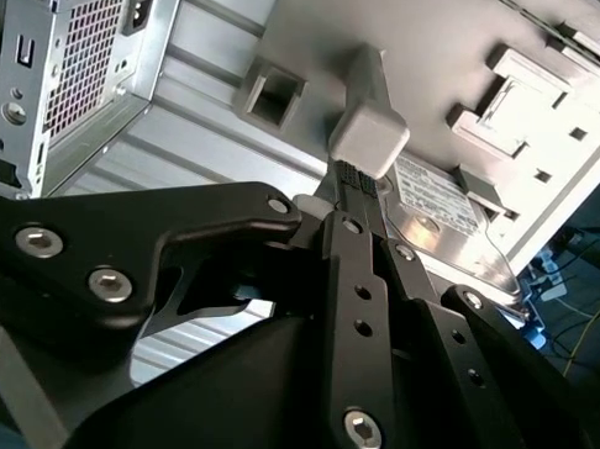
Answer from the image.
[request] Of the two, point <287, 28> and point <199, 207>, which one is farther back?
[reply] Point <287, 28> is deeper.
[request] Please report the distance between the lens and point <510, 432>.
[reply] It's roughly 7.4 centimeters from the lens.
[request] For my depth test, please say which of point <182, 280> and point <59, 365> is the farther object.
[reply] I think point <182, 280>.
